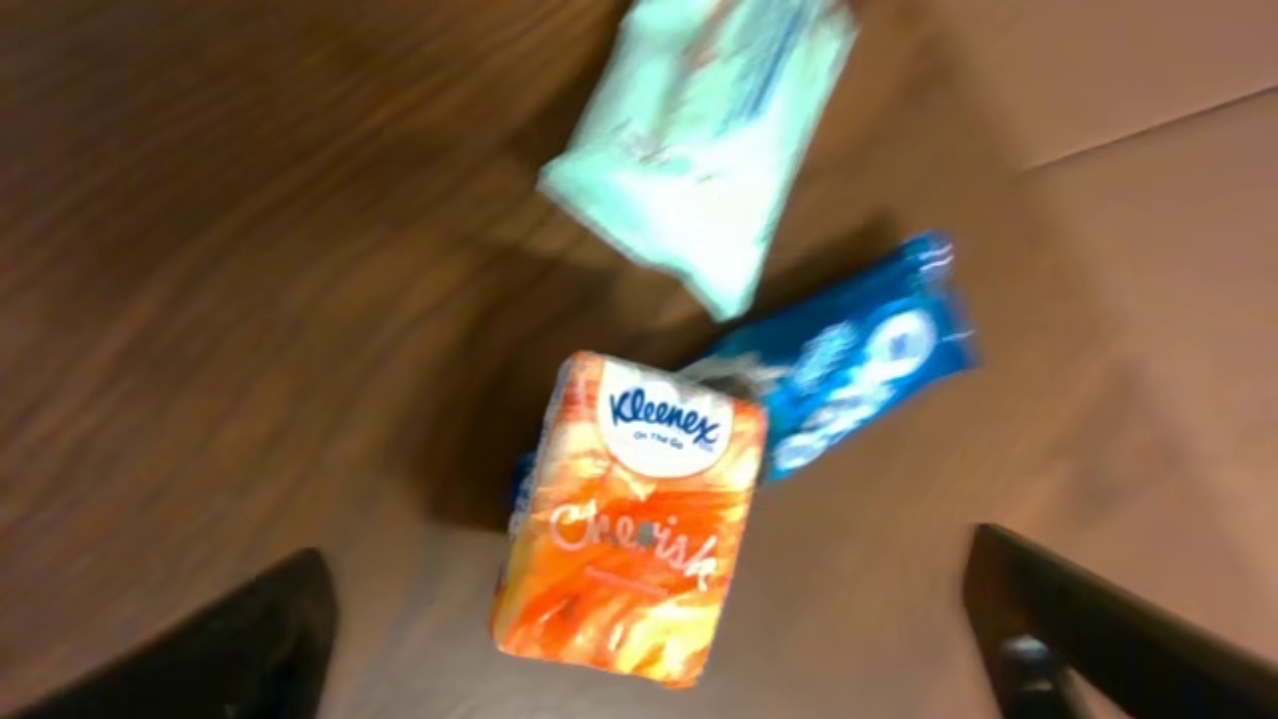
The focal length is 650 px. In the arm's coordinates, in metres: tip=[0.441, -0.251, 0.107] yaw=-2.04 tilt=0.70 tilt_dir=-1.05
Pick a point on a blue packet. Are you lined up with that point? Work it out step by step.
Blue packet: at (835, 358)
Where the gripper would land if lowered vertically: (533, 545)
Error right in the picture: about 0.122 m
Error up in the picture: about 0.054 m
Picture right, in the arm's axes = (cos(yaw), sin(yaw)) = (cos(-2.04), sin(-2.04)) = (-0.452, -0.892)
Picture up, in the arm's axes = (-sin(yaw), cos(yaw)) = (0.892, -0.452)
Move = error right * picture right + error up * picture up = 0.122 * (-0.452, -0.892) + 0.054 * (0.892, -0.452) = (-0.007, -0.133) m
Target = tip + move = (0.441, -0.251) + (-0.007, -0.133) = (0.434, -0.384) m
Distance to move = sqrt((-0.007)^2 + (-0.133)^2) = 0.133 m
Lined up (within 0.02 m)? 0.133 >= 0.02, so no
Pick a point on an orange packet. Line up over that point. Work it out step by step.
Orange packet: at (632, 500)
Where the gripper would land if lowered vertically: (533, 545)
Error right in the picture: about 0.021 m
Error up in the picture: about 0.010 m
Picture right, in the arm's axes = (cos(yaw), sin(yaw)) = (cos(-2.04), sin(-2.04)) = (-0.452, -0.892)
Picture up, in the arm's axes = (-sin(yaw), cos(yaw)) = (0.892, -0.452)
Move = error right * picture right + error up * picture up = 0.021 * (-0.452, -0.892) + 0.010 * (0.892, -0.452) = (-0.001, -0.023) m
Target = tip + move = (0.441, -0.251) + (-0.001, -0.023) = (0.440, -0.274) m
Distance to move = sqrt((-0.001)^2 + (-0.023)^2) = 0.023 m
Lined up before the move (within 0.02 m)? 0.023 >= 0.02, so no
